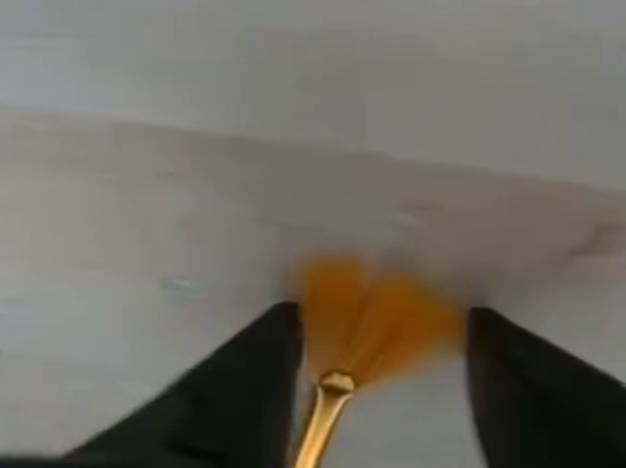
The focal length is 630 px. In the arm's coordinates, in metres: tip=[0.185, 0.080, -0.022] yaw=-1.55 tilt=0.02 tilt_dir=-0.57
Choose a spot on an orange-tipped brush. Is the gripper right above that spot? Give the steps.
Orange-tipped brush: at (347, 348)
Going straight down, the gripper lands at: (385, 331)
Error right in the image ≈ -0.007 m
Error up in the image ≈ -0.002 m
Image right, in the arm's axes = (cos(yaw), sin(yaw)) = (cos(-1.55), sin(-1.55)) = (0.021, -1.000)
Image up, in the arm's axes = (-sin(yaw), cos(yaw)) = (1.000, 0.021)
Move = error right × image right + error up × image up = -0.007 × (0.021, -1.000) + (-0.002) × (1.000, 0.021) = (-0.002, 0.007) m
Target = tip + move = (0.185, 0.080) + (-0.002, 0.007) = (0.183, 0.087) m
Distance to move = √((-0.002)² + 0.007²) = 0.007 m
Lined up (within 0.02 m)? 0.007 < 0.02, so yes
